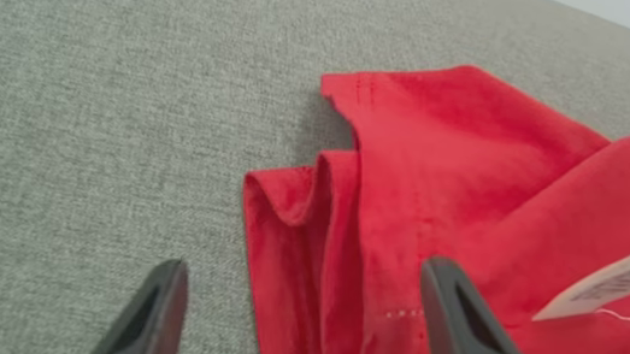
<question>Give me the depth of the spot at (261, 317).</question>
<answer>140 millimetres</answer>
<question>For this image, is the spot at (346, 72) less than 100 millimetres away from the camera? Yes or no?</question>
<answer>no</answer>
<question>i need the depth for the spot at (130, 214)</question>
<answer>147 millimetres</answer>
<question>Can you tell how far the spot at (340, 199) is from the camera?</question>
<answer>158 millimetres</answer>
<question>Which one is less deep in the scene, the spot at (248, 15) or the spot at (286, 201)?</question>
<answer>the spot at (286, 201)</answer>
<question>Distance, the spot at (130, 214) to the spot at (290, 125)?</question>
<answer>63 millimetres</answer>
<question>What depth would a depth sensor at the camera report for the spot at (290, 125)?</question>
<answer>190 millimetres</answer>
